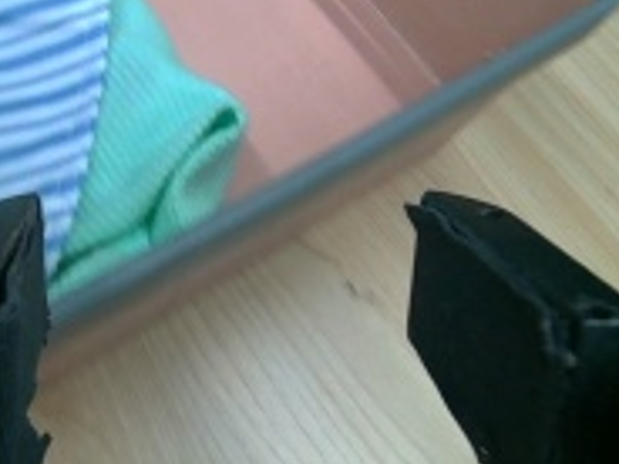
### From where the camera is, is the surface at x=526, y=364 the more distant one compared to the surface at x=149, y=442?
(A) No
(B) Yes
(A) No

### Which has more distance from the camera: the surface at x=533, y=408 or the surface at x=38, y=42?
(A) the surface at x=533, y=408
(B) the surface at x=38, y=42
(B) the surface at x=38, y=42

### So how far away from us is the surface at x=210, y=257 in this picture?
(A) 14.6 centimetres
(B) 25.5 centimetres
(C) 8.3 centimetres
(A) 14.6 centimetres

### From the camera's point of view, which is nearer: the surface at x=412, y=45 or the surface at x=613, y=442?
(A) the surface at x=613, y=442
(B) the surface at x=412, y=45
(A) the surface at x=613, y=442

